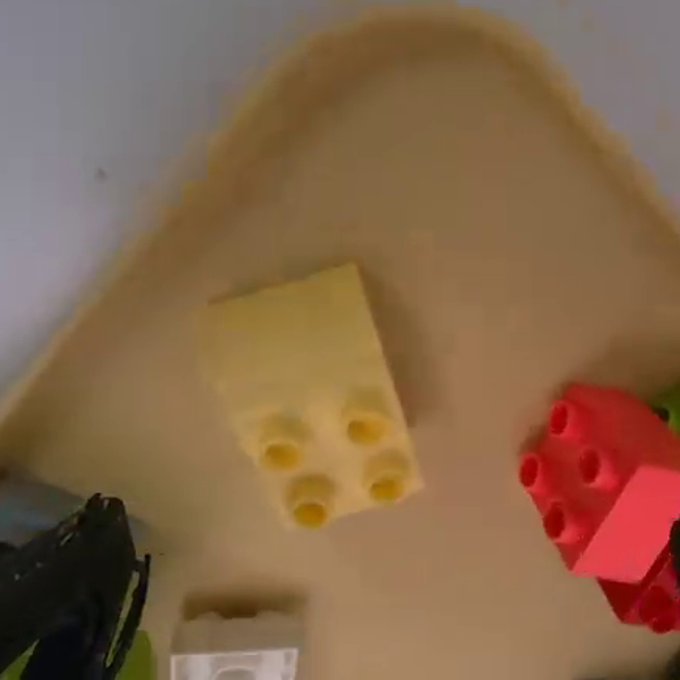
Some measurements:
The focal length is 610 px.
**If someone pokes the left side of the pale yellow block at <312, 390> from the camera's perspective, does it slide closer or farther with respect to the red block at <609, 478>?**
closer

**Seen from the reverse side of a transparent slide of this photo, which side of the pale yellow block at <312, 390> is the red block at <609, 478> on: right or left?**
left

